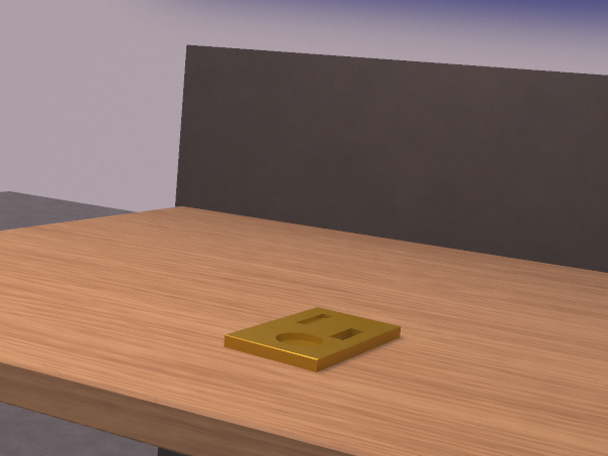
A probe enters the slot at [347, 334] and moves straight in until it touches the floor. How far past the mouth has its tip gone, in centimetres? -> 0.7
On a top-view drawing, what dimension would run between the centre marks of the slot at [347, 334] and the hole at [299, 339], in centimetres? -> 4.6
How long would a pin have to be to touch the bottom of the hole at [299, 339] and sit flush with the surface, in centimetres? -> 0.6
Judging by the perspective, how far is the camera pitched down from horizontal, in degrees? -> 8
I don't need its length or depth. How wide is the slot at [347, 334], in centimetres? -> 1.3
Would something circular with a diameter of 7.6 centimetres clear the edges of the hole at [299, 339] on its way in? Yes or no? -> No
